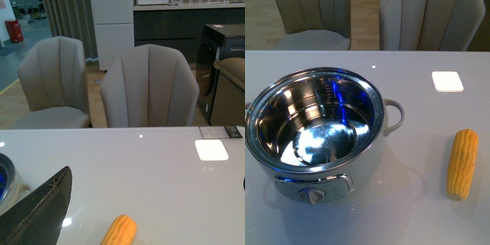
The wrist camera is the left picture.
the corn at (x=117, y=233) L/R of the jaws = Left.
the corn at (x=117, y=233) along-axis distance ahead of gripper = 152 millimetres.
